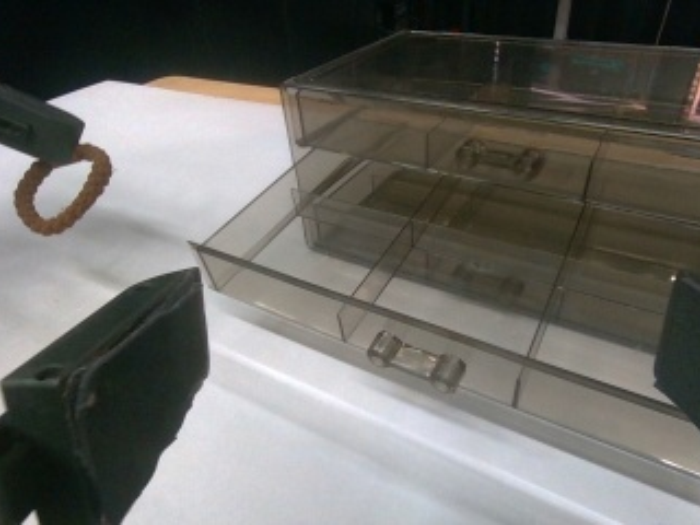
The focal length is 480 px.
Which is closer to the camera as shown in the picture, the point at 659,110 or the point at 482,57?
the point at 659,110

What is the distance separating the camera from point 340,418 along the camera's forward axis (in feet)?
0.67

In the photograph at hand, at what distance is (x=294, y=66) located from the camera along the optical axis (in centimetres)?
154.9

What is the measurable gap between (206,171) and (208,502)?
0.29 m

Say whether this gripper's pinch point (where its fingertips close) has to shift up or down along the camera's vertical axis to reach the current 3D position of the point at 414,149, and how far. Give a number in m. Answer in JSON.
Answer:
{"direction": "up", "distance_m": 0.059}

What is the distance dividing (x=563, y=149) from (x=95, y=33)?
129.9 centimetres

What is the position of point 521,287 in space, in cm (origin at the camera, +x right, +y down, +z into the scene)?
(8.4, 1.2, 22.7)

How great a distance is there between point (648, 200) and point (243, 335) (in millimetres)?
196

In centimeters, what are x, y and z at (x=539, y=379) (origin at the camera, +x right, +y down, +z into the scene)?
(6.0, 3.7, 14.7)

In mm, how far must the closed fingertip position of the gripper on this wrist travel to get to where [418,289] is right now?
153

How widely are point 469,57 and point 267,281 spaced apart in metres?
0.21

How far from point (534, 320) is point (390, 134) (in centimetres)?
11.6

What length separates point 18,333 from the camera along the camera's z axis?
269 millimetres

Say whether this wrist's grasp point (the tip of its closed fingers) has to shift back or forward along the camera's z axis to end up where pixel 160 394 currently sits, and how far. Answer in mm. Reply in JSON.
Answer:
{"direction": "back", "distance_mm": 40}

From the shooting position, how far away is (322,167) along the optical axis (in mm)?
257

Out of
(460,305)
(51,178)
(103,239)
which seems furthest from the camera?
(51,178)

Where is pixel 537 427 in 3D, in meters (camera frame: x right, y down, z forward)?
(0.077, 0.068, 0.190)

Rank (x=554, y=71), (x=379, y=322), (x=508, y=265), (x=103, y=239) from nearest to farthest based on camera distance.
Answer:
(x=379, y=322) < (x=508, y=265) < (x=554, y=71) < (x=103, y=239)

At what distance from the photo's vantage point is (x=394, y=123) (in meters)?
0.22

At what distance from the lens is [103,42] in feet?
3.90

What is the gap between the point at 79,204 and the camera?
0.790 ft

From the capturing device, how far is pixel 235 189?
0.38 metres

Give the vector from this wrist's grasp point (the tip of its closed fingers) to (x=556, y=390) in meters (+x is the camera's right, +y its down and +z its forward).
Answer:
(0.049, 0.034, 0.034)

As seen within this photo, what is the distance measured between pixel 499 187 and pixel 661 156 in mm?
63

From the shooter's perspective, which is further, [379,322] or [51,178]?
[51,178]

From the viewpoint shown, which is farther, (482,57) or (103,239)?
(103,239)

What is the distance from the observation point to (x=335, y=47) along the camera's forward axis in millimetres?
1567
